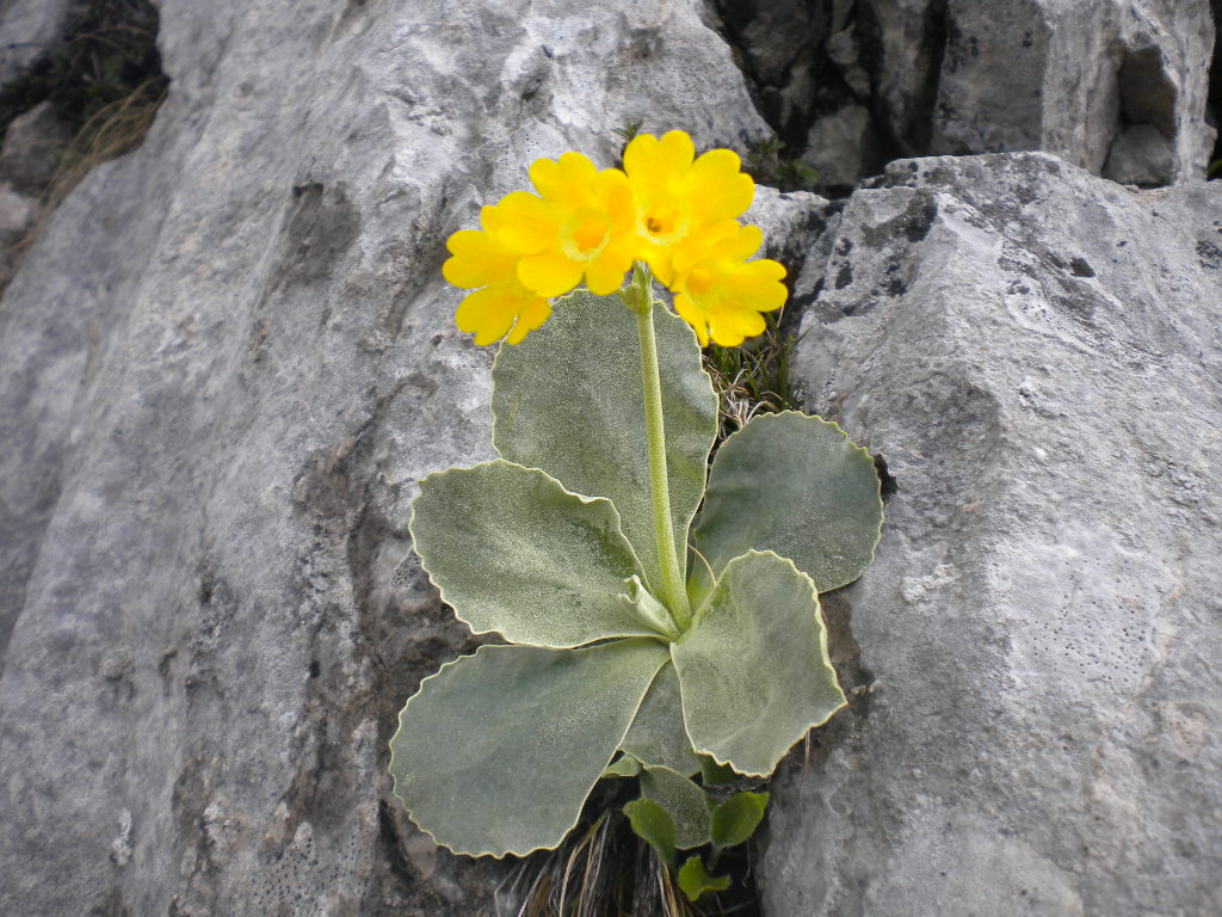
Input: What's the span of the yellow flower cluster located at <618, 237> along its longest direction? Report lengths in millimetres.
Output: 57 mm
Input: Before the grasp: does the leaf rosette located at <606, 590> fit within a 210 mm grip aperture?
Output: yes
Input: How far would I have to move to get from the yellow flower located at <680, 194> to the yellow flower cluster located at <618, 237> in a straight line? Report lengths in millimetres.
Output: 16 mm
Input: What width must the gripper clear to close on the yellow flower located at <680, 194>? Report lengths in millimetres.
Output: 23 mm
Input: please estimate depth for the flowering stem located at <656, 450>
Report lengths in millimetres.
Output: 261 mm
Input: Out of the leaf rosette located at <606, 590> and the yellow flower located at <680, 194>, which one is the farther away?
Output: the leaf rosette
